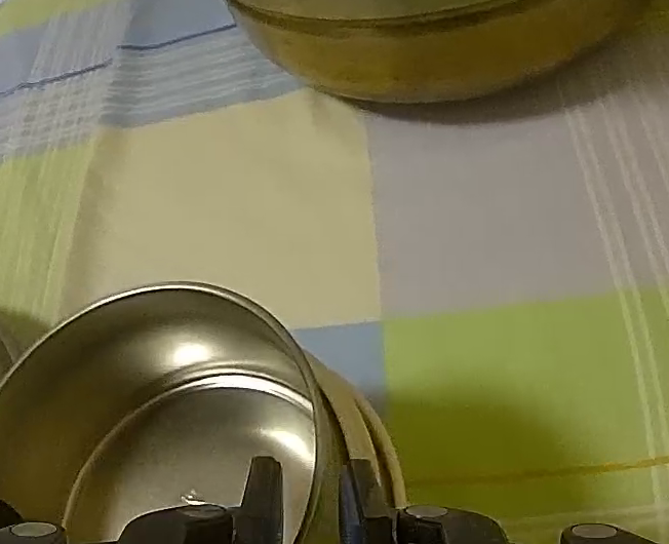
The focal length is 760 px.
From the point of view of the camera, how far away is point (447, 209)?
0.347 m

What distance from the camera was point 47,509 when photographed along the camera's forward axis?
0.196 meters

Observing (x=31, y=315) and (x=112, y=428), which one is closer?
(x=112, y=428)

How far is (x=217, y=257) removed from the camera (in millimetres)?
373

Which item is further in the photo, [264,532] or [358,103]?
[358,103]

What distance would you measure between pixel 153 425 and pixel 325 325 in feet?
0.447

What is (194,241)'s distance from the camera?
1.259ft

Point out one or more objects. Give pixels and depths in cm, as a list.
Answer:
- steel bowl (165, 395): 21.0 cm

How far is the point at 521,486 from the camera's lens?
271 mm

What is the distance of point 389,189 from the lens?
363 millimetres

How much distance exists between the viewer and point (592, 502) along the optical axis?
25.9 cm

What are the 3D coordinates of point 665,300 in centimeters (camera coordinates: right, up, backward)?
(13.4, -1.1, -29.1)

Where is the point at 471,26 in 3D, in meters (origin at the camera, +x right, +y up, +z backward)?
(0.058, 0.104, -0.309)

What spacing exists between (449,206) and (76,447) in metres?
0.207

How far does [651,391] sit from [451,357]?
0.082 m

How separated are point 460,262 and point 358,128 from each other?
101mm

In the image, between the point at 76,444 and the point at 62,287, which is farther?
the point at 62,287

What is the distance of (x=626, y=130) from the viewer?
1.113ft
